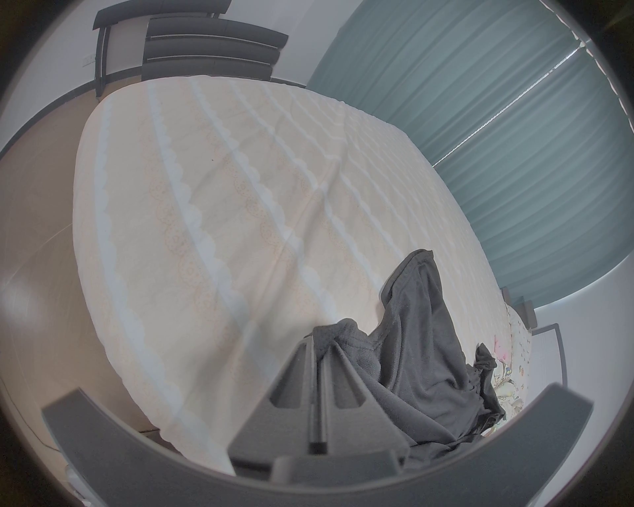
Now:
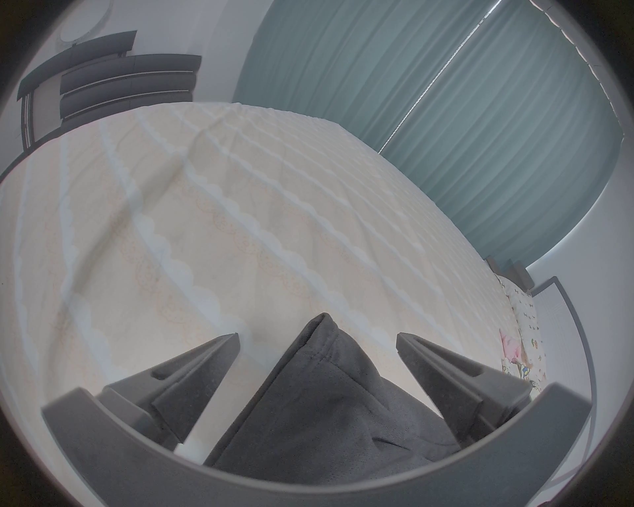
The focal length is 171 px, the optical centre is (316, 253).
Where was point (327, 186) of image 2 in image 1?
[408, 188]
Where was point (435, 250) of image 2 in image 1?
[461, 252]
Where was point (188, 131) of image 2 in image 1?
[332, 123]
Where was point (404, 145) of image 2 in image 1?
[456, 166]
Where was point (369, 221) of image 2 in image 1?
[428, 217]
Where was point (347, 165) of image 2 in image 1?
[415, 176]
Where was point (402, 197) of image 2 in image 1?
[446, 210]
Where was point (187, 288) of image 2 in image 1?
[371, 214]
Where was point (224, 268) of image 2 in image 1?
[381, 212]
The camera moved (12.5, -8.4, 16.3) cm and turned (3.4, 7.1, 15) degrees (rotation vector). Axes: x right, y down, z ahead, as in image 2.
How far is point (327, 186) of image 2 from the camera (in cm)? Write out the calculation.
In image 1: (408, 188)
Lens distortion: too large to triangulate
Depth by eye: about 27.7 cm
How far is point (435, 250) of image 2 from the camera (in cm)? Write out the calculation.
In image 1: (461, 252)
Lens distortion: too large to triangulate
Depth by eye: about 37.6 cm
